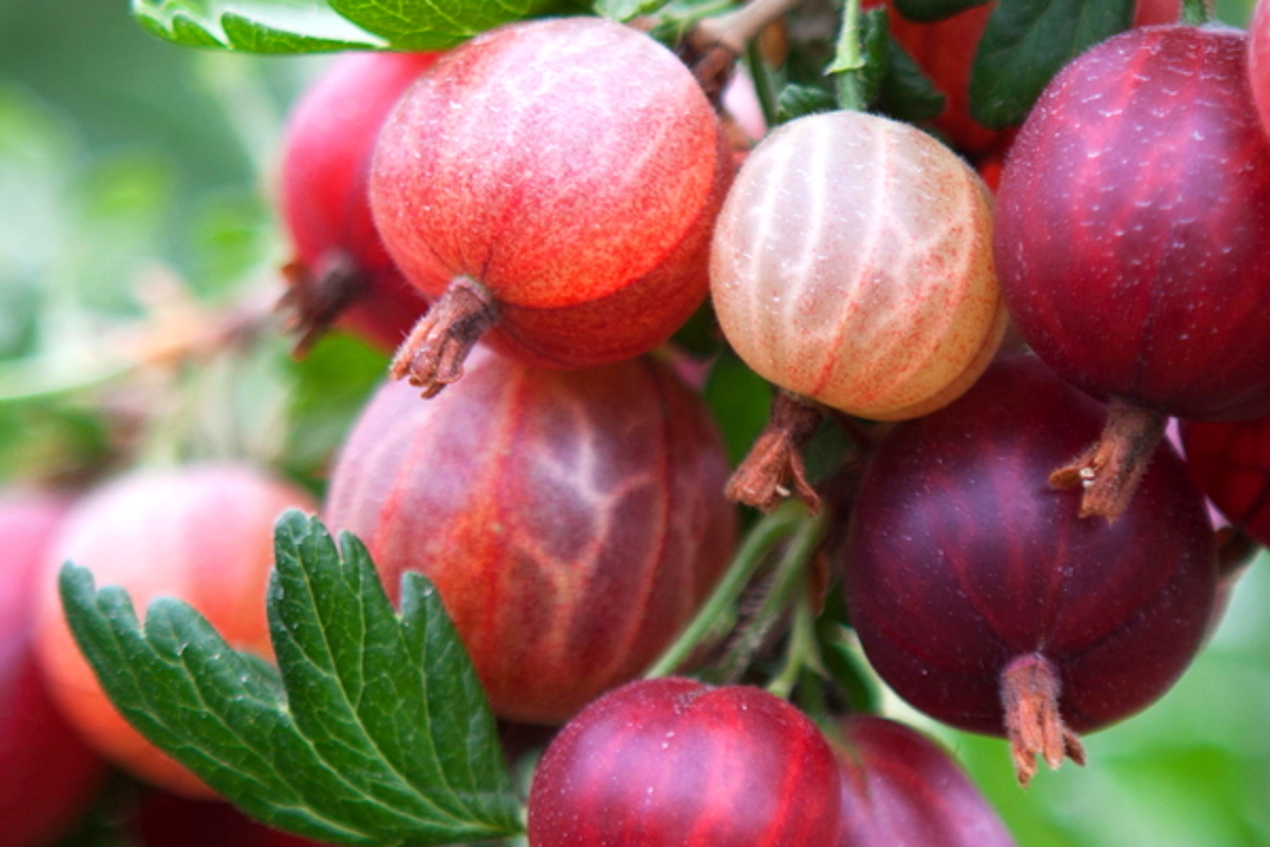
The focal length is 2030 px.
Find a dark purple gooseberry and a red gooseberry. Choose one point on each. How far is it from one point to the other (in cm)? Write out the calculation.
Dark purple gooseberry: at (1025, 570), depth ≈ 10.2 cm
Red gooseberry: at (547, 517), depth ≈ 11.6 cm
Offset in the image plane ≈ 2.5 cm
Depth offset = 11.6 − 10.2 = 1.4 cm
Straight-line distance = √(offset in the image plane² + depth offset²) = √(2.5² + 1.4²) = 2.9 cm
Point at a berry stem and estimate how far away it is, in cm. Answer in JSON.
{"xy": [731, 585], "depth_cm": 11.8}
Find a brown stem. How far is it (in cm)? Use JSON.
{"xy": [1036, 716], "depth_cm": 9.9}
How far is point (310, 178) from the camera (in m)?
0.135
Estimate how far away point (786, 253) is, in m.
0.099
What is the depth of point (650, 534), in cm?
11.8
